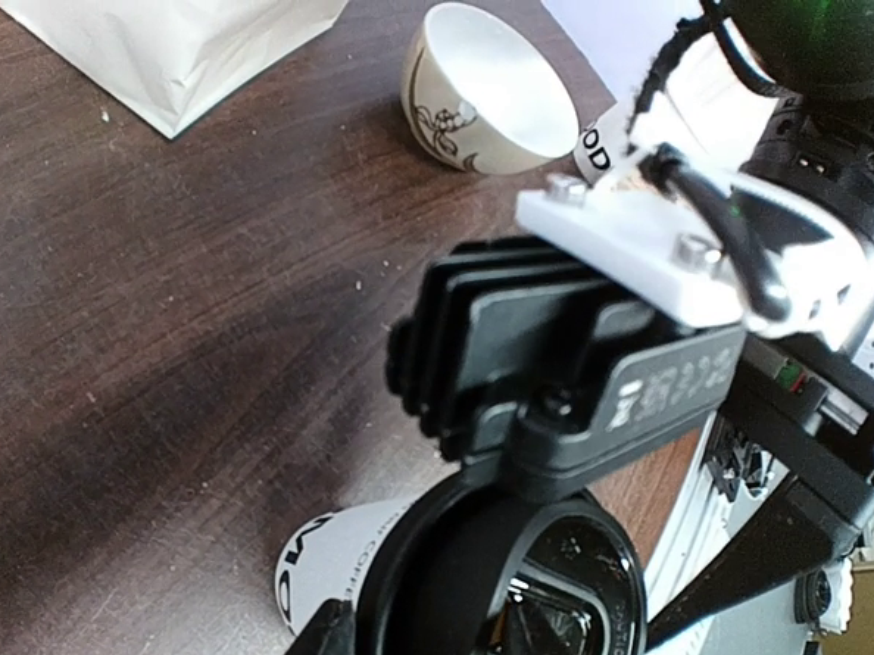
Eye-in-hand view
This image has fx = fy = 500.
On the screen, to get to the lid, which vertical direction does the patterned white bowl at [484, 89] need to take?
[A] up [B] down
B
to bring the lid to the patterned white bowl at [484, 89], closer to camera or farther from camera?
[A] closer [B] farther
B
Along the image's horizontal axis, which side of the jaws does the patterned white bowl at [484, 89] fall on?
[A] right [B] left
A
